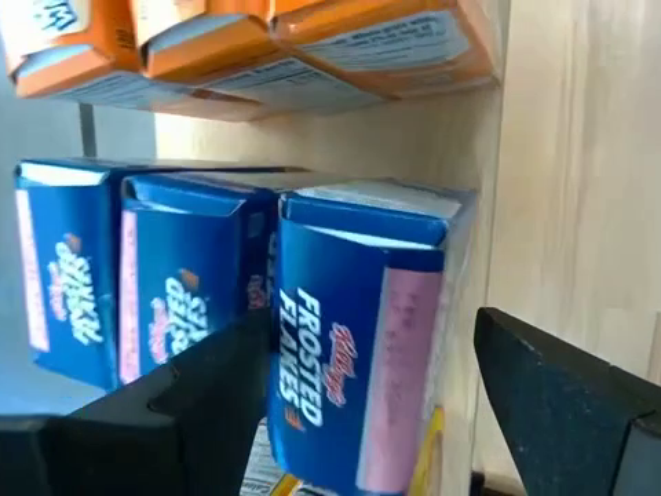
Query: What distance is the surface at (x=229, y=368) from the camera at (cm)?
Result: Roughly 7.6 centimeters.
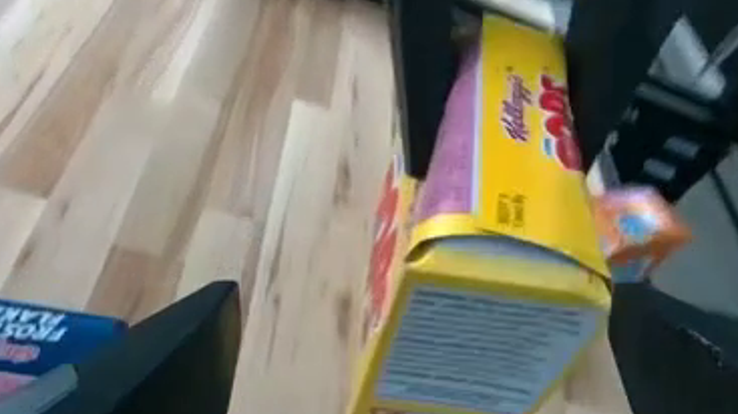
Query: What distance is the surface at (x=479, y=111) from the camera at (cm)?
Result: Roughly 13.0 centimeters.
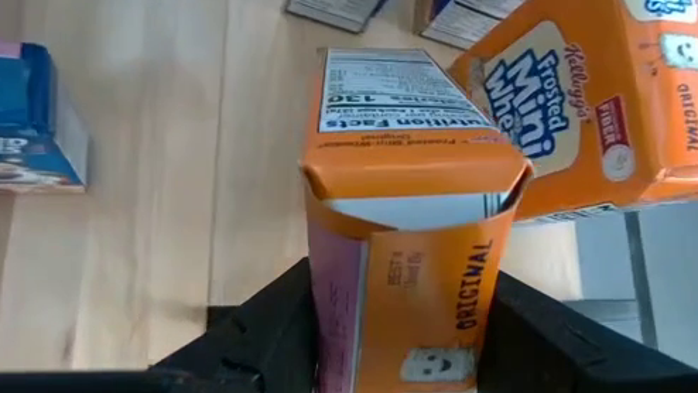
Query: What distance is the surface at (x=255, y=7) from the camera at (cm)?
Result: Roughly 21.9 centimeters.
